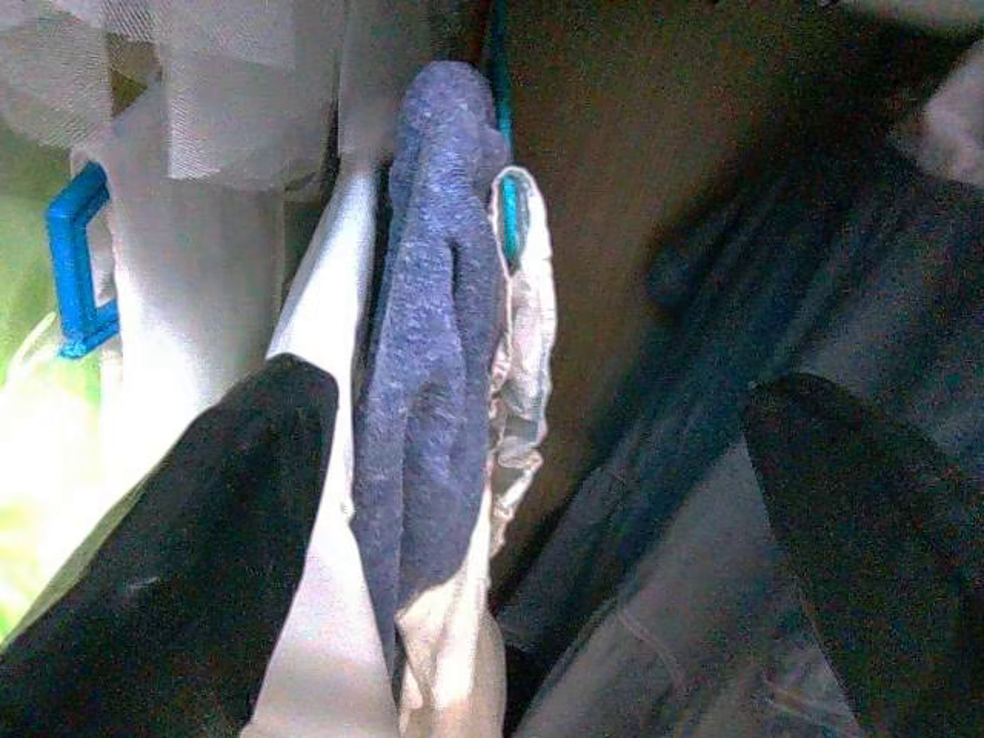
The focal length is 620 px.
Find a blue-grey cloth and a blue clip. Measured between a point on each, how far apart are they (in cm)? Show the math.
Blue-grey cloth: at (438, 277), depth ≈ 13.1 cm
Blue clip: at (77, 262), depth ≈ 16.9 cm
Gap in the image plane ≈ 10.4 cm
Depth gap = 16.9 - 13.1 = 3.8 cm
Total distance = sqrt(gap in the image plane^2 + depth gap^2) = sqrt(10.4^2 + 3.8^2) = 11.1 cm
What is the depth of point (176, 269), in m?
0.204
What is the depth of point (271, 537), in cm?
7.6
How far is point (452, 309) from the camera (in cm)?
13.6
